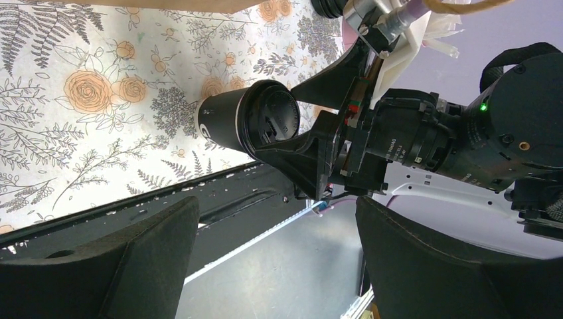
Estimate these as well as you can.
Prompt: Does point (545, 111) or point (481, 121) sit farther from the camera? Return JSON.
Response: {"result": "point (481, 121)"}

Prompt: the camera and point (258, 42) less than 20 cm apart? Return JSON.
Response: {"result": false}

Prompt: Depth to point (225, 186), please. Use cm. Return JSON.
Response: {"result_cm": 41.7}

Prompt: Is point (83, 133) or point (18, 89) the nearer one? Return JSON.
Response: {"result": "point (18, 89)"}

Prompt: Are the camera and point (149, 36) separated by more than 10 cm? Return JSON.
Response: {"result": true}

